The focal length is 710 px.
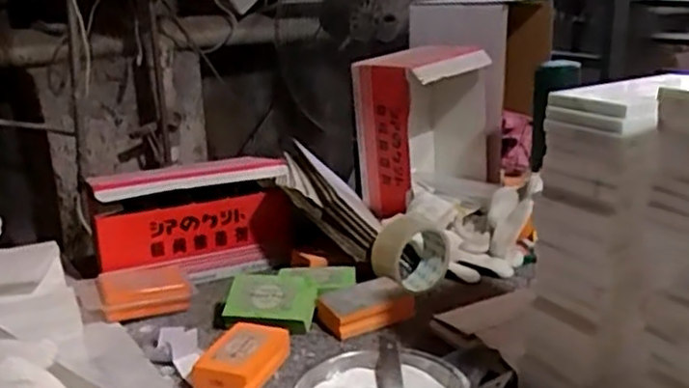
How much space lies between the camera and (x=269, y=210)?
3.097 ft

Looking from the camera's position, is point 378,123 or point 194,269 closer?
point 194,269

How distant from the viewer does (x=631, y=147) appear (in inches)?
19.58

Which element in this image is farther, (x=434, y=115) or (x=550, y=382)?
(x=434, y=115)

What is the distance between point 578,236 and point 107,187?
1.885 feet

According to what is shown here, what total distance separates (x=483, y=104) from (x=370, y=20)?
120.9 cm

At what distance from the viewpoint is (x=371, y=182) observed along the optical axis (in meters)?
1.13

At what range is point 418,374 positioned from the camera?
0.63 m

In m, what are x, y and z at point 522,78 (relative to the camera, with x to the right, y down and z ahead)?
(0.324, -0.210, 1.290)

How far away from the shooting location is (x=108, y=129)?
7.767 ft

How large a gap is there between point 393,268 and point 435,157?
1.423 ft

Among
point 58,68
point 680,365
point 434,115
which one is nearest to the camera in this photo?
point 680,365

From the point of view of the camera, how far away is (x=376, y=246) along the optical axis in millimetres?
858

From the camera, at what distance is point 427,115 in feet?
3.94

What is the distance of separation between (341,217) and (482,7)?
0.47 metres

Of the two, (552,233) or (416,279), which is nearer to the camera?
(552,233)

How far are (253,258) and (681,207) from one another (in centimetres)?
59.2

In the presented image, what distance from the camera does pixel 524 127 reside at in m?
1.26

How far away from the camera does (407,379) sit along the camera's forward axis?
0.63m

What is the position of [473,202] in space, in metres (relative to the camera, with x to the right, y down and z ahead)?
(0.199, 0.013, 1.095)

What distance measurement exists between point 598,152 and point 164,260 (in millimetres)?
577

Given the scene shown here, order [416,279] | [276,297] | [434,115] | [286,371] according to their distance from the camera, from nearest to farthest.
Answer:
1. [286,371]
2. [276,297]
3. [416,279]
4. [434,115]

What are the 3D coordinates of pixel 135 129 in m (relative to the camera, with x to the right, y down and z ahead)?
(-0.687, -0.211, 2.331)
